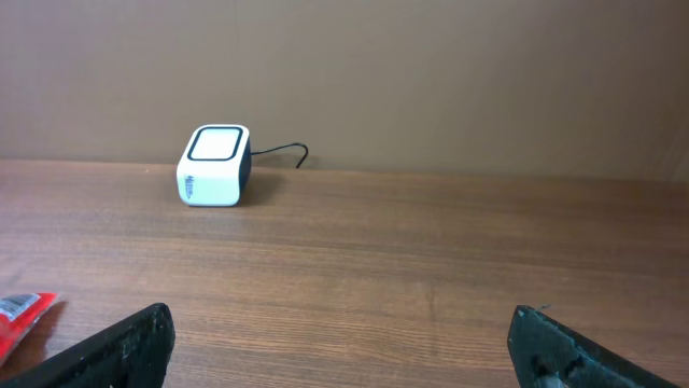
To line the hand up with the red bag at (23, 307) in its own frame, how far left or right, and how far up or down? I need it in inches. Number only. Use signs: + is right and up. [-11.0, -5.8]
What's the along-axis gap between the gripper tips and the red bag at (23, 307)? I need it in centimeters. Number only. 16.1
